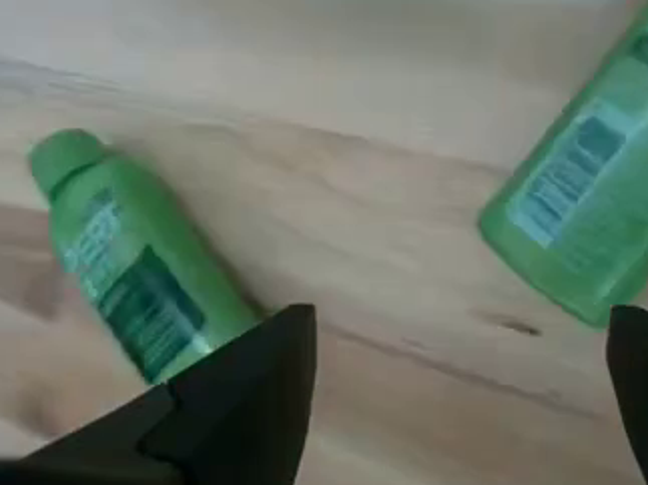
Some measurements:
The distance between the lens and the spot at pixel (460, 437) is 17.5 cm.
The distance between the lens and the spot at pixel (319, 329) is 19.4 cm.
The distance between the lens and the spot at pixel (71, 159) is 20.8 cm.
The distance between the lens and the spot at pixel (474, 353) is 17.1 cm.
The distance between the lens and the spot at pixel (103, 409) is 24.0 cm.
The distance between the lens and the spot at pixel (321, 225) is 19.0 cm.
